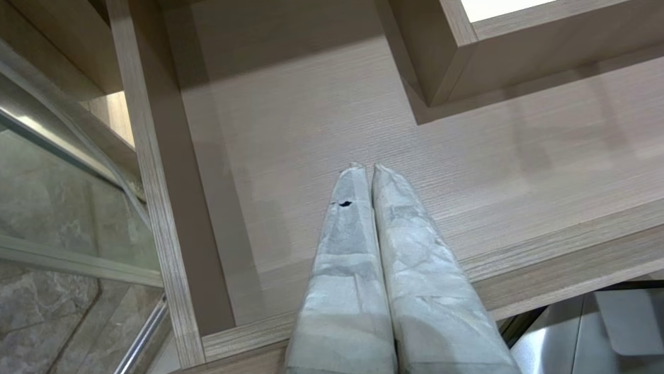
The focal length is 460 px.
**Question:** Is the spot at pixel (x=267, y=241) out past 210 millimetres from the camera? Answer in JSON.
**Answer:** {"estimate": true}

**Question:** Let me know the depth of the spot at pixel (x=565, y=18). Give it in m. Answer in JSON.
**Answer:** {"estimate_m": 0.383}

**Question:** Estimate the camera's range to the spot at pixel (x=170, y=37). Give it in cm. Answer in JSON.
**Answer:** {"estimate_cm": 50.6}

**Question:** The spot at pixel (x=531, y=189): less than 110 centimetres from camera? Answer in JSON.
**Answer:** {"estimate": true}

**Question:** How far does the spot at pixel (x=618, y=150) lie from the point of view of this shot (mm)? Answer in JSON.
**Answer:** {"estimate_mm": 476}

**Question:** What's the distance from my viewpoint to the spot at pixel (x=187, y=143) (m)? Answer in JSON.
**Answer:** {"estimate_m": 0.448}

